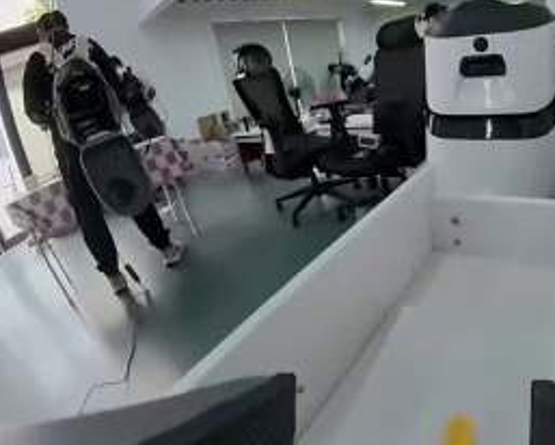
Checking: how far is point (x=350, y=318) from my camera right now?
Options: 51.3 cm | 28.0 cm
28.0 cm
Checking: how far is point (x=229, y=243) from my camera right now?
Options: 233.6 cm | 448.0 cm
233.6 cm
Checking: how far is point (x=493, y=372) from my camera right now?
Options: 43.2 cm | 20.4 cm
20.4 cm
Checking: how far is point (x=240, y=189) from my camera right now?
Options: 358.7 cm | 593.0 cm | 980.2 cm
358.7 cm
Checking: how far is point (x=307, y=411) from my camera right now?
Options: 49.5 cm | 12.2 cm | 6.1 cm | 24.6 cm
24.6 cm
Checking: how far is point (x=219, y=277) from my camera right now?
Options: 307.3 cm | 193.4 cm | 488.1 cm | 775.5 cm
193.4 cm
